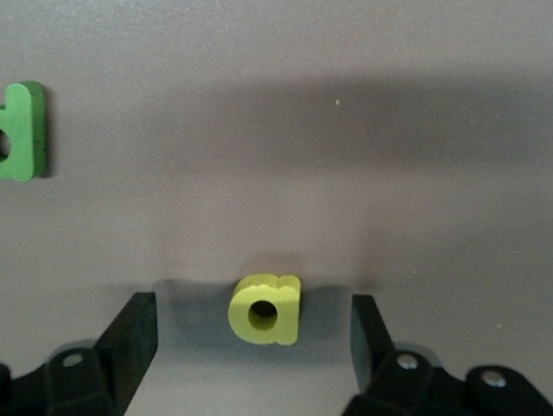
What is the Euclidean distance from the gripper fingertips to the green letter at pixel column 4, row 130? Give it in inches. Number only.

4.2

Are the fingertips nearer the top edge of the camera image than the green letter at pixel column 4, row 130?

no

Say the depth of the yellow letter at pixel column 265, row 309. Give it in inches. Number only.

6.4

